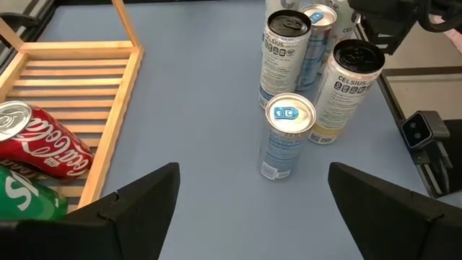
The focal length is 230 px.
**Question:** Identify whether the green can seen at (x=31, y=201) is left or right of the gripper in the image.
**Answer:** left

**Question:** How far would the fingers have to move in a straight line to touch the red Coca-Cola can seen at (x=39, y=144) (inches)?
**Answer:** about 10.8 in

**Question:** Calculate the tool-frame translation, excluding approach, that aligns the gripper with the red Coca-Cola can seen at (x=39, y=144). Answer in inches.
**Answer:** left: 9.0 in, down: 1.8 in

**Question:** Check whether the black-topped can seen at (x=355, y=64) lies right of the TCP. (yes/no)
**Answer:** yes

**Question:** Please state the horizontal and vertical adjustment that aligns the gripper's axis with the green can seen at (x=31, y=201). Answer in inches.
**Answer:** left: 9.0 in, down: 4.0 in

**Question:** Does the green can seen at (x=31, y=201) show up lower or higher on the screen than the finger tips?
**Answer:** lower

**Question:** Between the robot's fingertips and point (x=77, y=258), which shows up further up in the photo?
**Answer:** the robot's fingertips

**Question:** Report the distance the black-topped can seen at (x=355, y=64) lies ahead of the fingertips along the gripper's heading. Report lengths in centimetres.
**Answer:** about 16.5 cm

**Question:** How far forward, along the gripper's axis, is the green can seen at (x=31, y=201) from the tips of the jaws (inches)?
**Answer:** about 4.4 in

